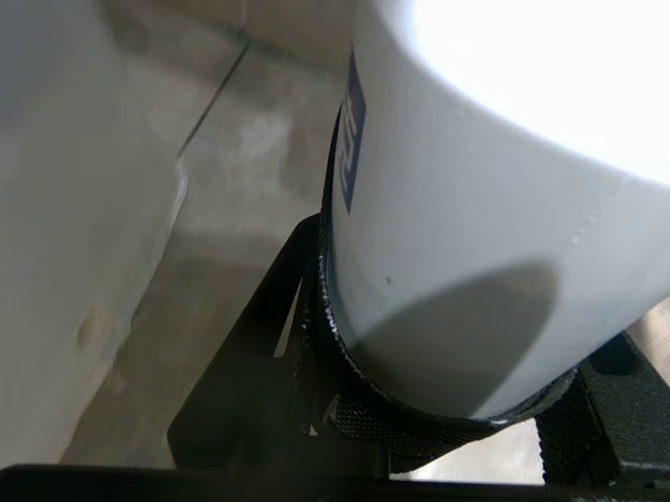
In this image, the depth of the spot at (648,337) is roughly 32.7 cm.
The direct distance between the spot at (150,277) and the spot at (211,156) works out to 10.4 cm.
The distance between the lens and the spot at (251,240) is 31.6 cm.
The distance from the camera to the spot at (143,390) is 25.7 cm.
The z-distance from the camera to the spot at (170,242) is 30.2 cm.
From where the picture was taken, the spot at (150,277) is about 28.7 cm away.
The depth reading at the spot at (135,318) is 27.6 cm.
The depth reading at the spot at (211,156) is 34.0 cm.
